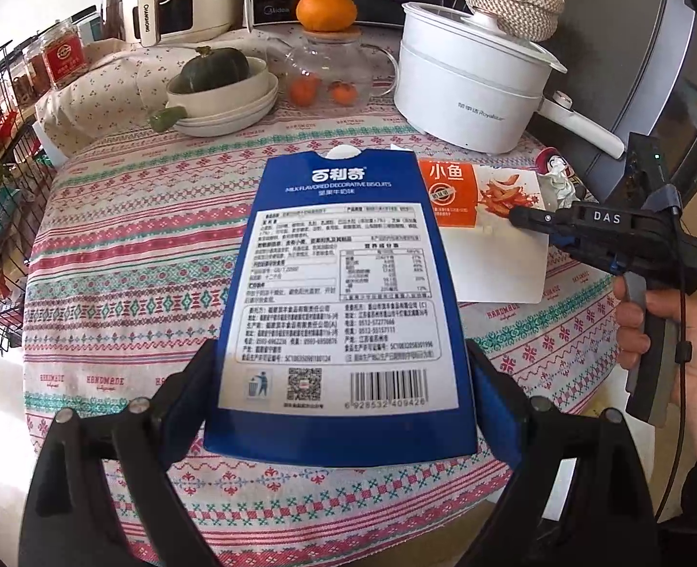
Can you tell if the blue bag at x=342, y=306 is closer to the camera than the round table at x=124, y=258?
Yes.
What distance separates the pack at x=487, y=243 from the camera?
The pack at x=487, y=243 sits about 23.7 cm away.
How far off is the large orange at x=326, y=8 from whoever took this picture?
Roughly 24.9 cm.
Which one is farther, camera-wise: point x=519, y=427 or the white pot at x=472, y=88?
Farther: the white pot at x=472, y=88
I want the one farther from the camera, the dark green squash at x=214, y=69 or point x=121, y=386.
My answer is the dark green squash at x=214, y=69.
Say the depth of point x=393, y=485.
About 17.2 cm.
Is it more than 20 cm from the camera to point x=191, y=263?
Yes.
